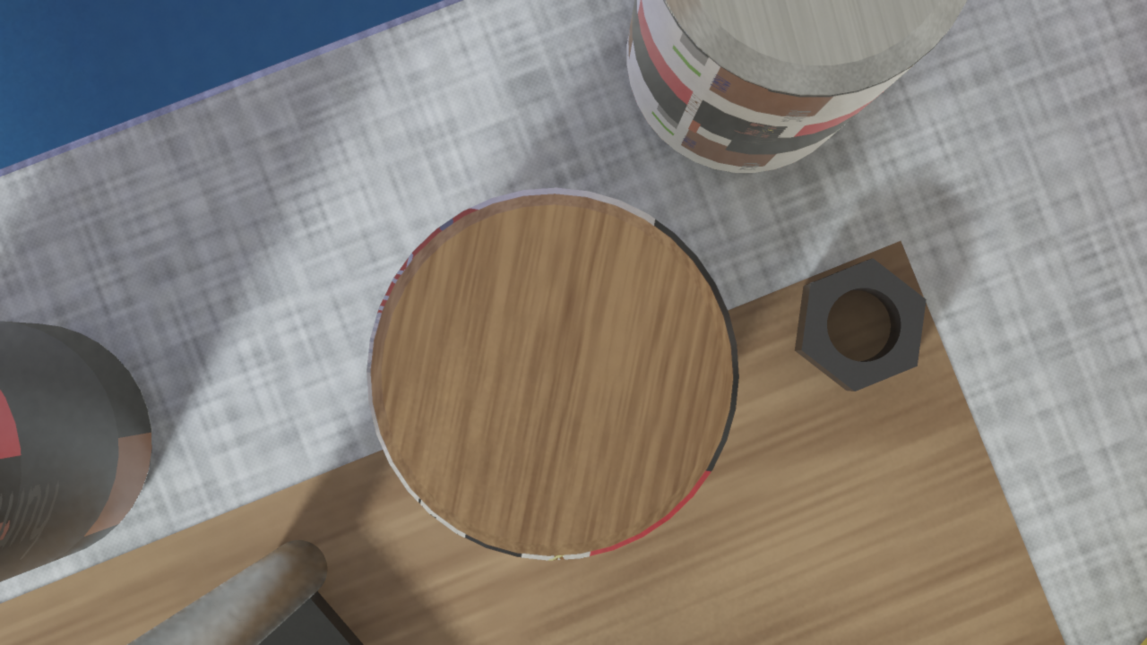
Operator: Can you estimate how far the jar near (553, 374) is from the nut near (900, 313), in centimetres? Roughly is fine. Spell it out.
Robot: Thirteen centimetres.
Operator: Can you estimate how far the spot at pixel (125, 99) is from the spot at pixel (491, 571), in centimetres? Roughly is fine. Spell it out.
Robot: Eighty-two centimetres.
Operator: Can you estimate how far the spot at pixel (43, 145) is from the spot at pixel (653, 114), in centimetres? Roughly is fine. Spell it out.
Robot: Eighty-five centimetres.
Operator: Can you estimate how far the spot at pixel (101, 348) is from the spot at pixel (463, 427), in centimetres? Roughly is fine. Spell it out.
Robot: Fourteen centimetres.
